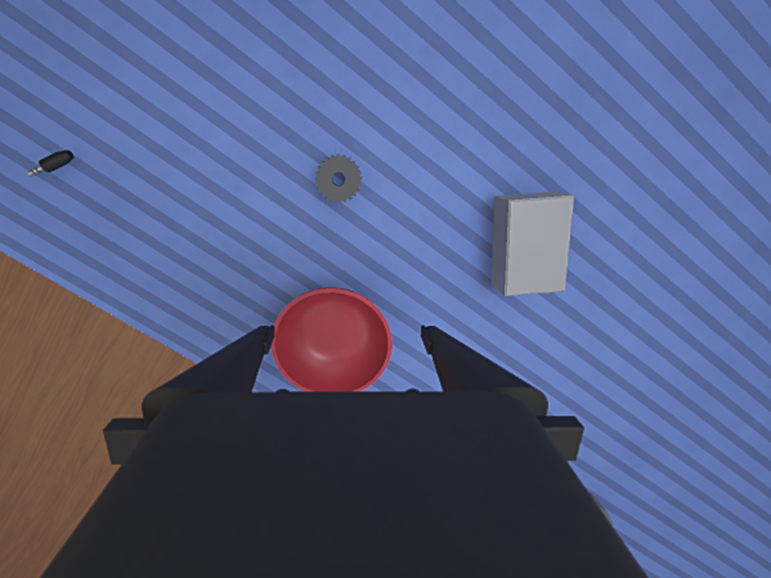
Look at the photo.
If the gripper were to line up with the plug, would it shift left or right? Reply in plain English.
Relative to my fingers, the plug is on my left.
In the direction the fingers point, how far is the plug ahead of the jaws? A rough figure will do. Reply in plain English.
The forward offset of the plug from the gripper's fingertips along the gripper's pointing direction is 5 inches.
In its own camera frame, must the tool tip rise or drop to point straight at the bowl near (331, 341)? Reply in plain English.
As shown by the wrist cam, the gripper reaches the bowl in aim by moving down.
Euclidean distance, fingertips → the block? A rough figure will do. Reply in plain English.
Measured from the fingertips, the block is 6 inches away.
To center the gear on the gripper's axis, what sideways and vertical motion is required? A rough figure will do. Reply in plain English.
To face the gear head-on, the hand should translate 1 inch left and 2 inches up.
